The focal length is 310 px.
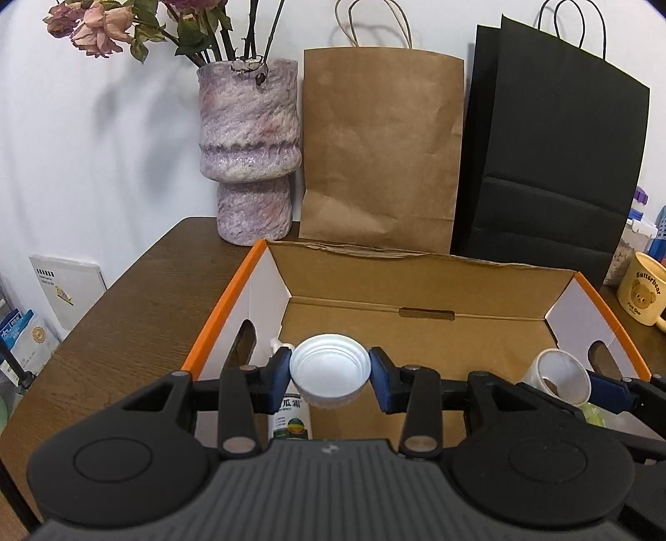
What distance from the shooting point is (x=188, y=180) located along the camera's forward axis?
480 mm

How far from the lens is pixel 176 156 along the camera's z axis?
18.02 inches

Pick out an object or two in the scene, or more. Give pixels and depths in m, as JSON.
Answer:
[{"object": "white lid", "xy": [330, 368], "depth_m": 0.134}, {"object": "orange-rimmed cardboard box", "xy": [416, 287], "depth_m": 0.288}, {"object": "wooden table", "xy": [137, 300], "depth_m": 0.303}]

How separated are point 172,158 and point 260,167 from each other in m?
0.246

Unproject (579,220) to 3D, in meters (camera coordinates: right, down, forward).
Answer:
(0.325, -0.075, 0.306)

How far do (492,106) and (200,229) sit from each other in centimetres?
43.6

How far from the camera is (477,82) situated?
0.301m

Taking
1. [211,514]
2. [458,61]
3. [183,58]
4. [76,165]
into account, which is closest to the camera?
[211,514]

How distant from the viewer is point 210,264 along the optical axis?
36.8cm

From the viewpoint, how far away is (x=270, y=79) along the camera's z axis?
0.288 meters

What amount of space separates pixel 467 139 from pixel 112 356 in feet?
1.558

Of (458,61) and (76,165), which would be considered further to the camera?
(76,165)

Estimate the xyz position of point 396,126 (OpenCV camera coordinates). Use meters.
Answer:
(0.078, -0.182, 0.338)

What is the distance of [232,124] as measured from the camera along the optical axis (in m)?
0.301

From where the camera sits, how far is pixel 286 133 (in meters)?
0.336

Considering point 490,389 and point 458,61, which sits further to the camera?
point 458,61

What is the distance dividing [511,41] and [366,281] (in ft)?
1.029

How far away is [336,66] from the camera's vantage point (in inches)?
12.65
